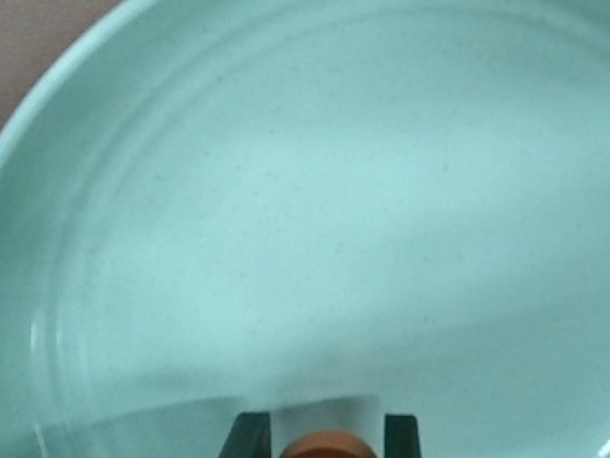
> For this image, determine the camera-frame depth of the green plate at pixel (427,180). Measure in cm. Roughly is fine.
15 centimeters.
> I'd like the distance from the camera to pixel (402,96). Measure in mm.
145 millimeters.
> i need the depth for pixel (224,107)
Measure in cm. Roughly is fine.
14 centimeters.
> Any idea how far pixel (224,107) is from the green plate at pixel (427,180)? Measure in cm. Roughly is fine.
5 centimeters.
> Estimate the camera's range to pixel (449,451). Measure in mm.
176 millimeters.
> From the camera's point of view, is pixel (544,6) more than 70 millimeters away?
Yes.
